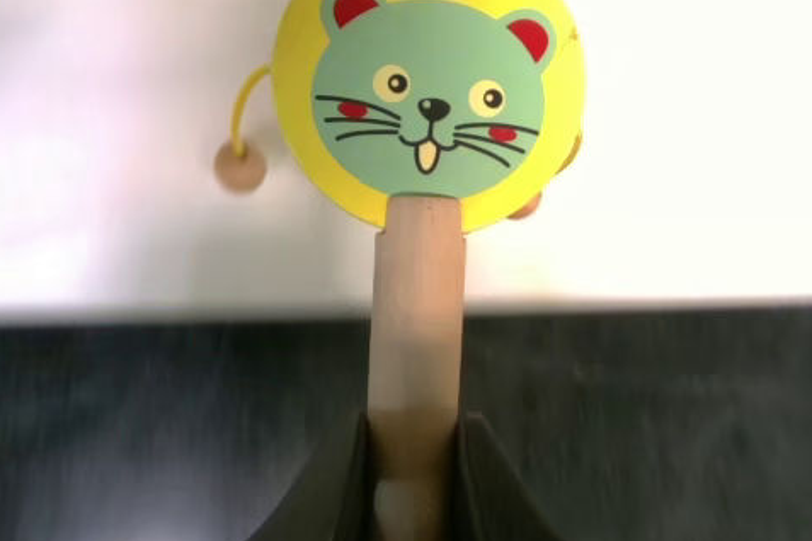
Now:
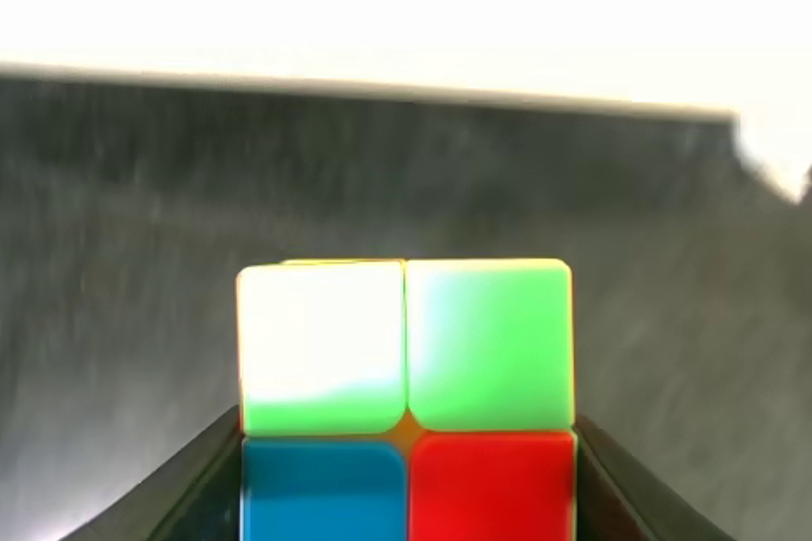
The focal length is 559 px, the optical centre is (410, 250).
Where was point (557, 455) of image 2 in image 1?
moved
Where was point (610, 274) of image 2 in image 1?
out of view
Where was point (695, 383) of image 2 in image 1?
out of view
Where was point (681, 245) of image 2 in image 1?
out of view
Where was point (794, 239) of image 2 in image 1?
out of view
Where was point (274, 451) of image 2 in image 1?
moved
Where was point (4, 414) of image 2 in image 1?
out of view
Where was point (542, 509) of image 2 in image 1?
moved
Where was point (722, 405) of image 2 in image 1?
out of view
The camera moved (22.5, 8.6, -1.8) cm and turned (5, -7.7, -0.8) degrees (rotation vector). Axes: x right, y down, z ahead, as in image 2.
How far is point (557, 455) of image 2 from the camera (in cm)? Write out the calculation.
Match in image 1: it moved, so can't triangulate
Depth ≈ 8.0 cm
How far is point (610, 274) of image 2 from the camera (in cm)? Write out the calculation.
Match in image 1: out of view, so can't triangulate
Depth ≈ 28.2 cm
